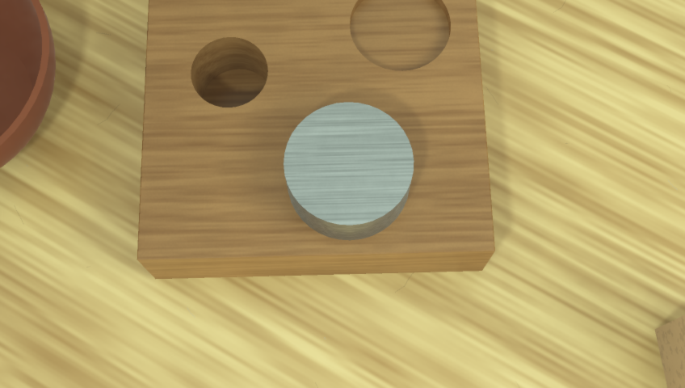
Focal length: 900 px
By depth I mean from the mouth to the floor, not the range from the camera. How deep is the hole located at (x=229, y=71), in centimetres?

3.5

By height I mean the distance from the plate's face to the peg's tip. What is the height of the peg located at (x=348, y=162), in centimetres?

2.5

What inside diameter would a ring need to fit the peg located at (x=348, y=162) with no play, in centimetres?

5.5

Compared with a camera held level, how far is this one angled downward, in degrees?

73

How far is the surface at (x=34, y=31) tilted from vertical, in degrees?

26

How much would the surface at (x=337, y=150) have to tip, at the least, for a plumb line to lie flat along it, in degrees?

90

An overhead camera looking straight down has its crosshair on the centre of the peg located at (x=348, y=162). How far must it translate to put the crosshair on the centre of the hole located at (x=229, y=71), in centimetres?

7.7

